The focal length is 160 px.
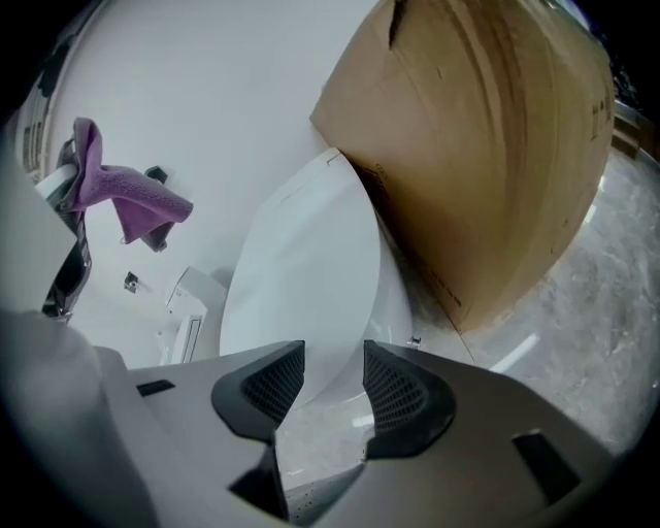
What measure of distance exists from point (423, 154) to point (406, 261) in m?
0.495

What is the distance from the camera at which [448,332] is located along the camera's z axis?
0.392 metres

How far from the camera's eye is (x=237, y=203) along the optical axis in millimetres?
749

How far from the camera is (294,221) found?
32.5 centimetres

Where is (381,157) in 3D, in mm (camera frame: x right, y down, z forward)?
(86, -178, 221)

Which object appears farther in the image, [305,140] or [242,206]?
[242,206]

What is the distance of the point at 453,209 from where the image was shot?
14.6cm

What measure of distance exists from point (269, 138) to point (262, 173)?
0.173m

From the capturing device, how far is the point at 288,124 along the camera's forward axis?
0.548 meters

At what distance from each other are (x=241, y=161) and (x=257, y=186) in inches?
5.75

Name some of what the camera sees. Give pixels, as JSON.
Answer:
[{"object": "cloth", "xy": [128, 201]}, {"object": "lid", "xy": [308, 262]}]

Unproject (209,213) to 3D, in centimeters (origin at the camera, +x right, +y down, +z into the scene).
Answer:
(-68.8, -29.3, 74.5)

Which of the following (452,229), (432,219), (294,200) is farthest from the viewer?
(294,200)

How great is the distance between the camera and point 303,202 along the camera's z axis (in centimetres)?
34.6

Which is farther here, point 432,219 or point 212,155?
point 212,155

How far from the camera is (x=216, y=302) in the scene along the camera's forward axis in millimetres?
823

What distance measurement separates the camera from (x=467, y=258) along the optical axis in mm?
173

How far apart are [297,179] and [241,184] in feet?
1.357
